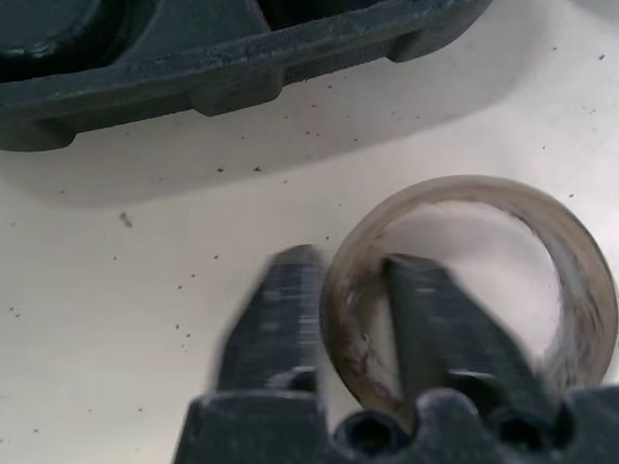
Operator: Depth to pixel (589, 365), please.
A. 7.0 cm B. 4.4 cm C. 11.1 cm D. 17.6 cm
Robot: C.
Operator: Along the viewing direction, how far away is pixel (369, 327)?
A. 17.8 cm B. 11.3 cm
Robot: B.
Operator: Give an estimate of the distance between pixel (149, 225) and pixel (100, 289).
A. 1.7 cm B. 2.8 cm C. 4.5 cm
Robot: A.
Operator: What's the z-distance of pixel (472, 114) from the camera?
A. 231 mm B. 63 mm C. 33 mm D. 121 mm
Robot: D.
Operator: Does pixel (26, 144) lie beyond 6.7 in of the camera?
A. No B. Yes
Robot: A.
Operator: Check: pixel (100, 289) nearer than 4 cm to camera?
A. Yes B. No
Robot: B.
